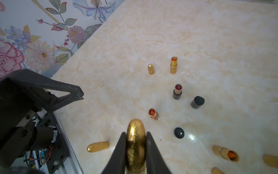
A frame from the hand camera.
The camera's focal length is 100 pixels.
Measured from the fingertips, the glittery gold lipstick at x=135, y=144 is 1.6 cm away.
